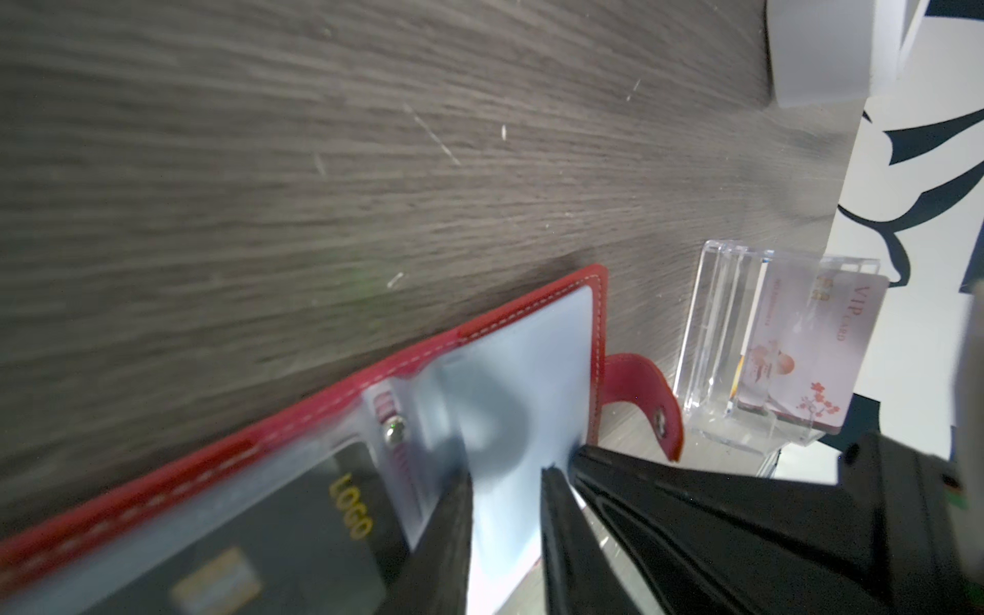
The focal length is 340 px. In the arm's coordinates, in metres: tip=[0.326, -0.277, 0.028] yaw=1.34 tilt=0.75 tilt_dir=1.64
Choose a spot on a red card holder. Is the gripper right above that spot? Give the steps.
Red card holder: at (490, 398)
Going straight down, the gripper lands at: (490, 490)
Gap right in the picture: about 0.001 m
Gap up in the picture: about 0.027 m
Picture right, in the arm's axes = (cos(yaw), sin(yaw)) = (cos(1.34), sin(1.34)) = (0.229, 0.973)
Picture up, in the arm's axes = (-sin(yaw), cos(yaw)) = (-0.973, 0.229)
Move = gap right * picture right + gap up * picture up = 0.001 * (0.229, 0.973) + 0.027 * (-0.973, 0.229) = (-0.026, 0.007) m
Goal = tip + move = (0.326, -0.277) + (-0.026, 0.007) = (0.300, -0.270) m
Length of the move = sqrt((-0.026)^2 + 0.007^2) = 0.027 m
Lined up (within 0.02 m)? 0.027 >= 0.02, so no
